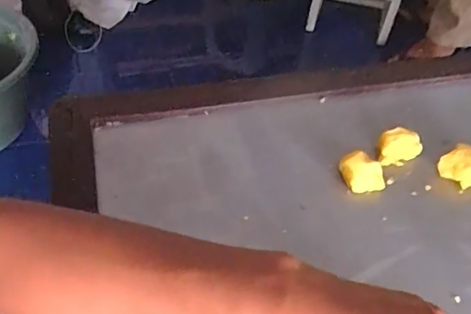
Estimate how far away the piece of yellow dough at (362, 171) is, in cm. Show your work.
Endpoints: (339, 170), (382, 170)
True size ~ 3.8 cm
Apparent size = 382 - 339 = 43 px
Focal length ~ 510 px
Distance from the camera = focal length * true size / apparent size = 510 * 3.8 / 43 = 45.1 cm
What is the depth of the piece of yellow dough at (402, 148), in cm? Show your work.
Endpoints: (377, 146), (422, 146)
True size ~ 4.1 cm
Apparent size = 422 - 377 = 45 px
Distance from the camera = focal length * true size / apparent size = 510 * 4.1 / 45 = 46.5 cm
